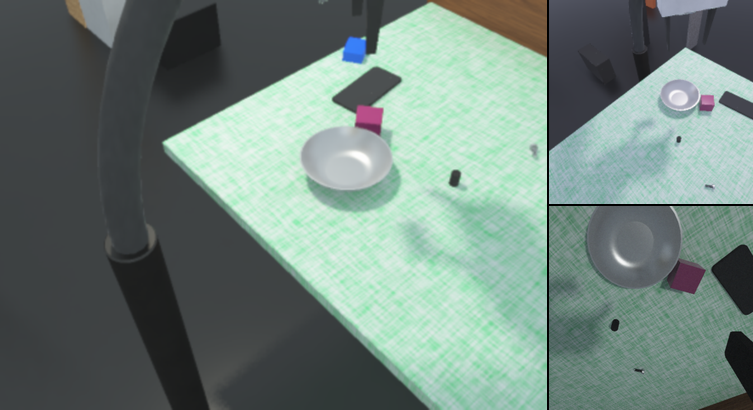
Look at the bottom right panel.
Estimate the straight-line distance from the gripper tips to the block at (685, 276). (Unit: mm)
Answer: About 261mm from the block at (685, 276).
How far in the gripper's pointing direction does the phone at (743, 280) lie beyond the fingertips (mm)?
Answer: Roughly 283mm.
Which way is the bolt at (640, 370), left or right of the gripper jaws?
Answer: Going by the photo, right.
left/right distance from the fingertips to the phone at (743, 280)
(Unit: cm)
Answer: My estimate is 23.5cm right.
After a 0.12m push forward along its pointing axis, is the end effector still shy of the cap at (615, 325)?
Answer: Yes
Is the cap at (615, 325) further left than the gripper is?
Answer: Yes
